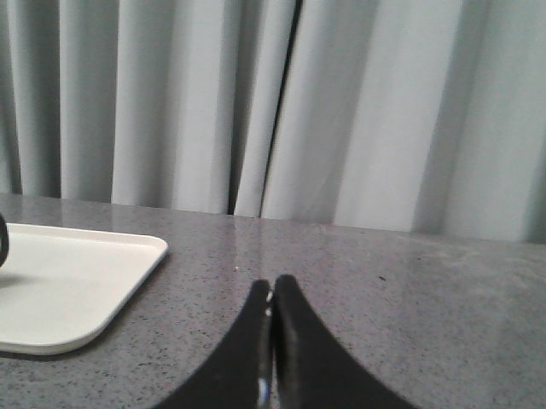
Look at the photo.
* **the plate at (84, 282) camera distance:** 39.8 cm
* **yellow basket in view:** No
